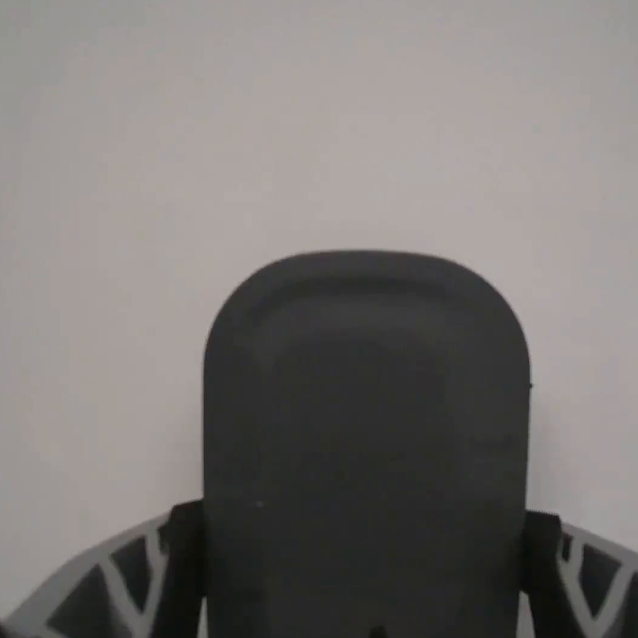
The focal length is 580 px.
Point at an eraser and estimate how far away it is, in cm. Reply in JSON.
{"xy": [362, 435], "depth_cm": 10.5}
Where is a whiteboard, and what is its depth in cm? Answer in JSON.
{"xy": [356, 60], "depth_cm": 15.5}
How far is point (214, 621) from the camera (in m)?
0.11
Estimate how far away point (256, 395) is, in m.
0.10
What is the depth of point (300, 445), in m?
0.10
